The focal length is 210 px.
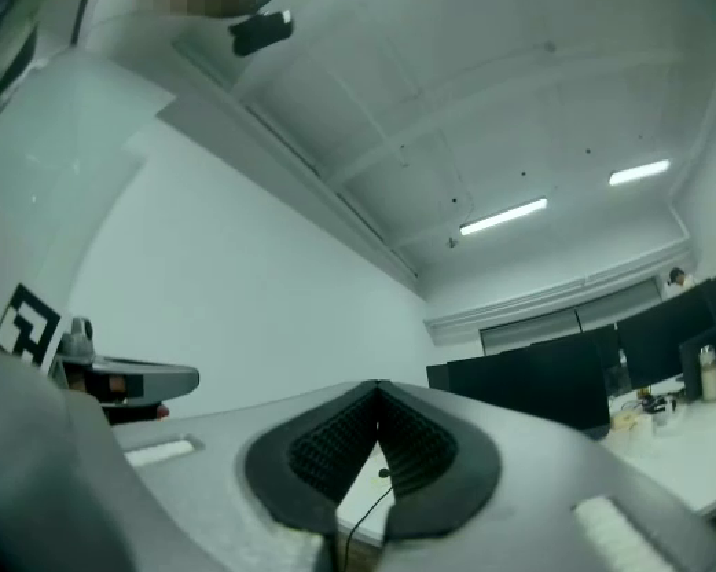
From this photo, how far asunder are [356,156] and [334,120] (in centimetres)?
50.7

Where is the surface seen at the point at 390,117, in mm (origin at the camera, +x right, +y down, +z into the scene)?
(327, -1822, 1844)

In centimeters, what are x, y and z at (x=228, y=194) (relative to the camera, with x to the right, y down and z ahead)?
(-91.8, -63.3, 127.6)

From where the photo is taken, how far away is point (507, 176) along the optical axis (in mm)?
2263

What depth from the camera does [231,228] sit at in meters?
1.247

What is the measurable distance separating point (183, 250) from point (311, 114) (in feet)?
6.626

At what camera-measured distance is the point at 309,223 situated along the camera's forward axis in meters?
1.911

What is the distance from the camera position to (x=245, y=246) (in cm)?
130.5

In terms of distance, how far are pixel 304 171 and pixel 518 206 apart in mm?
2668

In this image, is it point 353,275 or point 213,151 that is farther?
point 353,275

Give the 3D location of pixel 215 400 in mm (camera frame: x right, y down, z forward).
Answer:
(-760, 603, 912)

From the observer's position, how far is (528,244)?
3.023 m

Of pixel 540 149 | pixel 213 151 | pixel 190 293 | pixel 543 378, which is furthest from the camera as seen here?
pixel 540 149

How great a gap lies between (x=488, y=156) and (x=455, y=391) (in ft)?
9.190

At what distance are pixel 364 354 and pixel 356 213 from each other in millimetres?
2035

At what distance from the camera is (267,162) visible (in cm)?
194.6

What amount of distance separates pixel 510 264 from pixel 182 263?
14.154ft

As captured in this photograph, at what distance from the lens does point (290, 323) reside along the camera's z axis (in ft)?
4.729

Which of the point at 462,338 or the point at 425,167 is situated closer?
the point at 425,167

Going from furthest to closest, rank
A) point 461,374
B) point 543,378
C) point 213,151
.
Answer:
point 213,151, point 461,374, point 543,378

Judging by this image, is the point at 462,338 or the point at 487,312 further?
the point at 462,338

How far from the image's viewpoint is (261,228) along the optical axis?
4.757 ft

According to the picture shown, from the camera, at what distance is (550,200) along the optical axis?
2.368m
